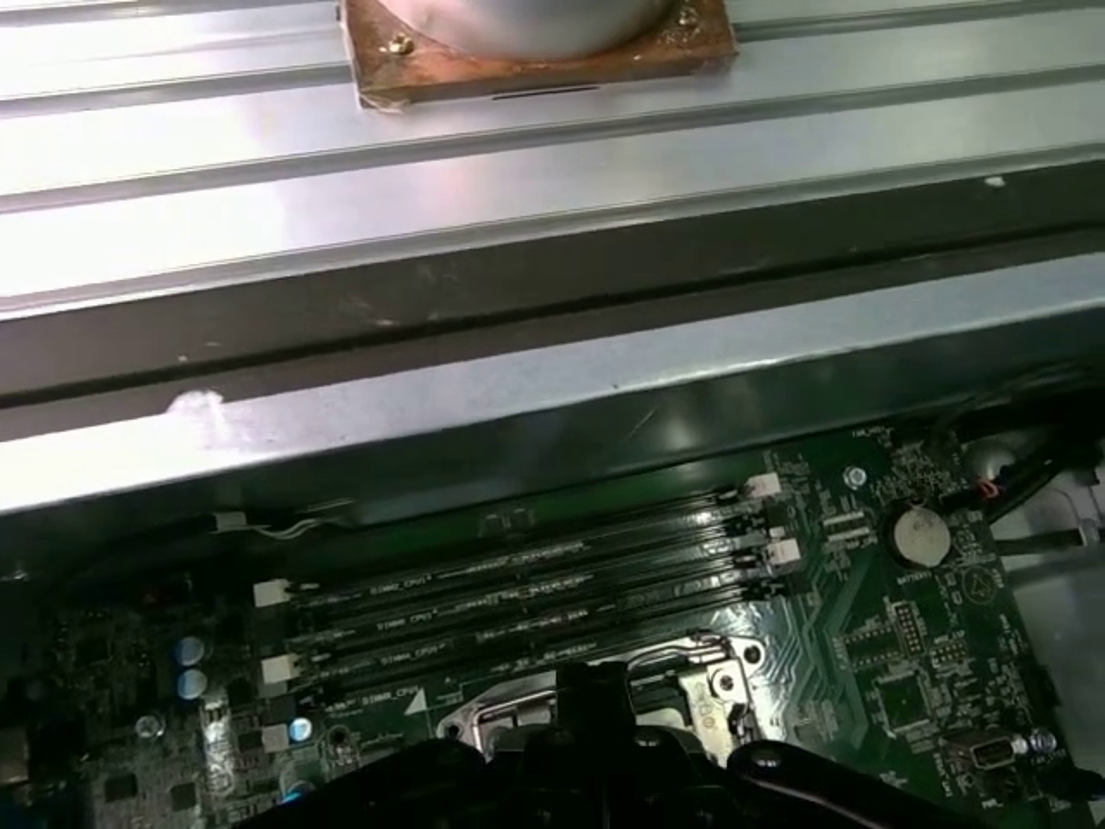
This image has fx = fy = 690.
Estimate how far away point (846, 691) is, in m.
0.217
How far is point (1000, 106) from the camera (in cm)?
30.3
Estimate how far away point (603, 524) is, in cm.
21.9
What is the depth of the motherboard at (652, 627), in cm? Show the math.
True size ≈ 30.7 cm
Opposite edges: (45, 627), (1022, 627)
Apparent size = 1022 - 45 = 977 px
Distance from the camera = focal length × true size / apparent size = 690 × 30.7 / 977 = 21.7 cm
